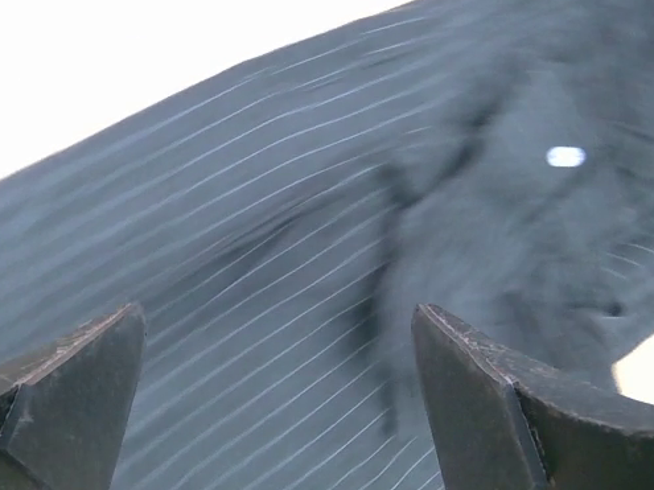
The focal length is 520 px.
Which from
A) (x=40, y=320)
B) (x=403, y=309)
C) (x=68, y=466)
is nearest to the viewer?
(x=68, y=466)

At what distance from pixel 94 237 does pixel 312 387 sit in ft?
0.449

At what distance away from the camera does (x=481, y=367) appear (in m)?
0.097

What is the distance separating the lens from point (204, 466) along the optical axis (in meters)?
0.254

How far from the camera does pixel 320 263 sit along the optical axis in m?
0.281

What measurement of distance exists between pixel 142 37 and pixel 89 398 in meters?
0.219

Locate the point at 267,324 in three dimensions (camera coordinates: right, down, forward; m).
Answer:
(-0.032, 0.042, 0.271)

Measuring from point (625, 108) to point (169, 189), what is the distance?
0.969ft

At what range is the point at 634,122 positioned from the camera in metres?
0.350

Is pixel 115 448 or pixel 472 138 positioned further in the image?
pixel 472 138

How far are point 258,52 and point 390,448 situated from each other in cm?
23.3

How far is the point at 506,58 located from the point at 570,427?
30.4 cm

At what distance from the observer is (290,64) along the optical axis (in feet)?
0.932

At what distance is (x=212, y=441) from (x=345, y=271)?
0.370 feet

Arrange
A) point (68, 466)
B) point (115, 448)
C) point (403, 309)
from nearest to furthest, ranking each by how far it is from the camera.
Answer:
point (68, 466) → point (115, 448) → point (403, 309)

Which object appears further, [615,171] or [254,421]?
[615,171]

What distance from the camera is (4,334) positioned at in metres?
0.233

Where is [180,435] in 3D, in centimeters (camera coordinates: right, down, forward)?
(-7.3, 9.5, 25.1)

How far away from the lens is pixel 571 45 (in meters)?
0.340

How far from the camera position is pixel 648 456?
0.052m

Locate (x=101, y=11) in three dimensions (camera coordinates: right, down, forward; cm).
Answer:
(-11.8, -12.2, 26.3)

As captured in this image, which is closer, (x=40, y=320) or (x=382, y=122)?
(x=40, y=320)

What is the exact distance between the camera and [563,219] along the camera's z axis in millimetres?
332
